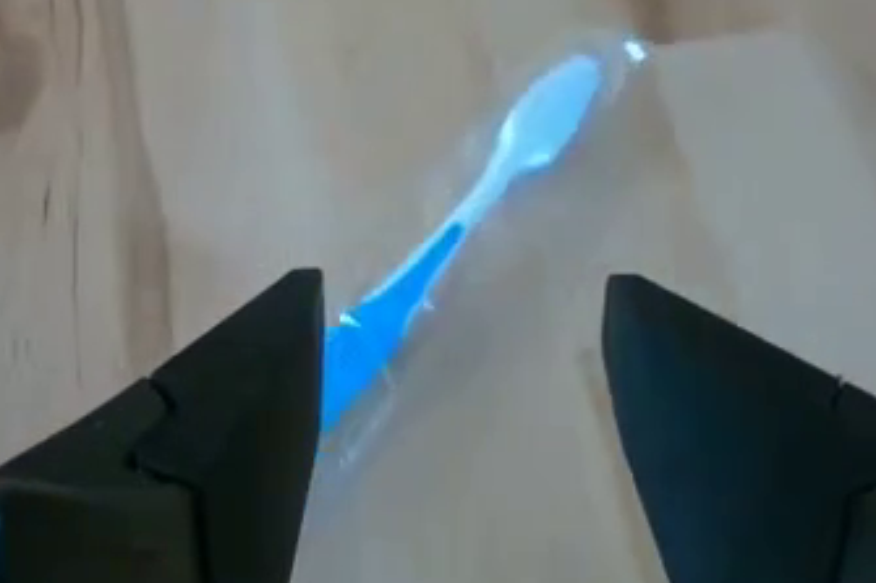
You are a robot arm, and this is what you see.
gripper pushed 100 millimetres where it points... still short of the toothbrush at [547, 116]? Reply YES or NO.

NO

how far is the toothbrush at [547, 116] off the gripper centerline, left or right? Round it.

1 inch right or so.

